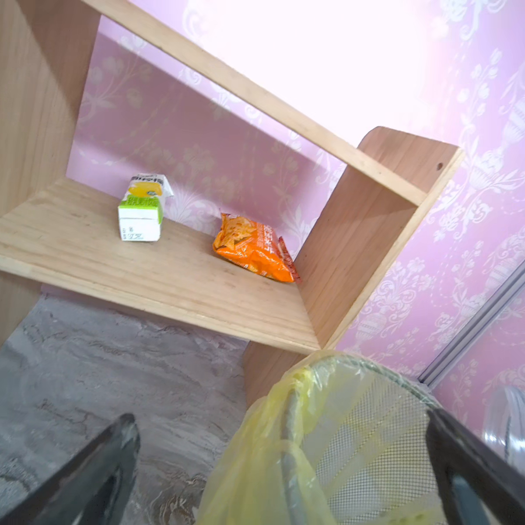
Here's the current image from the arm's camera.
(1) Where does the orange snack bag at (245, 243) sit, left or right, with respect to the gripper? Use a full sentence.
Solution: The orange snack bag is positioned to the gripper's left.
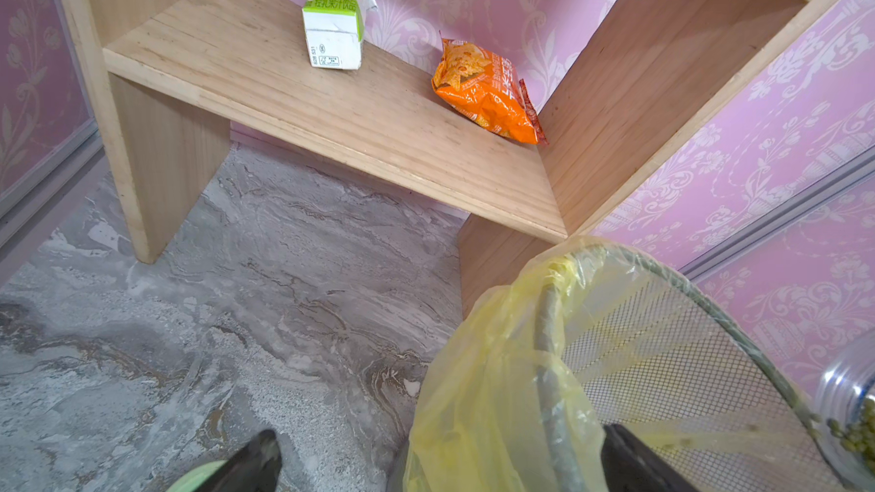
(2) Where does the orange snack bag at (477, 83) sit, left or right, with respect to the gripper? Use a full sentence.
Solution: The orange snack bag is positioned to the gripper's right.
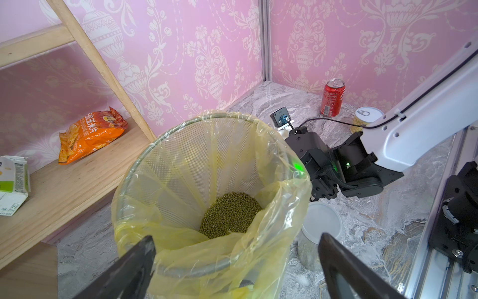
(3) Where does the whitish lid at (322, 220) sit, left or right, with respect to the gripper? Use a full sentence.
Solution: The whitish lid at (322, 220) is positioned to the gripper's right.
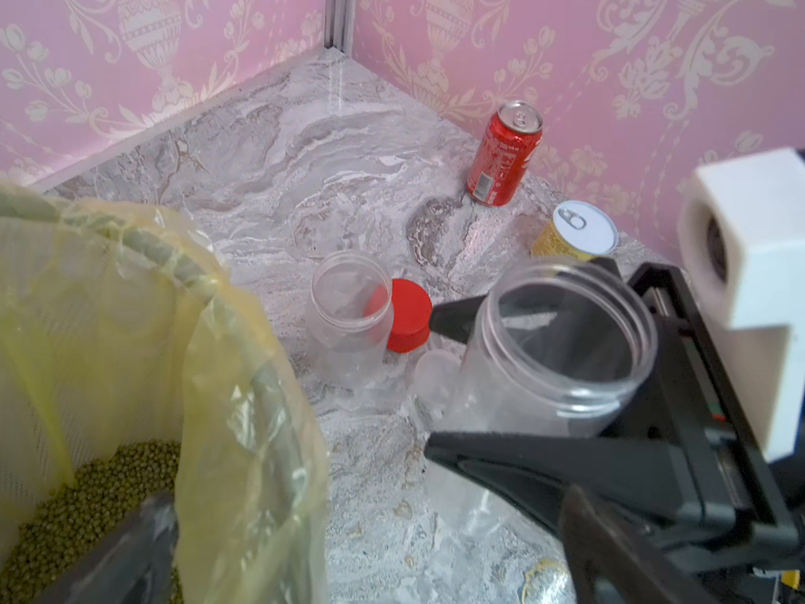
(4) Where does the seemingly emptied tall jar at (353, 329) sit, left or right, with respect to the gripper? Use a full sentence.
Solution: The seemingly emptied tall jar at (353, 329) is positioned to the gripper's left.
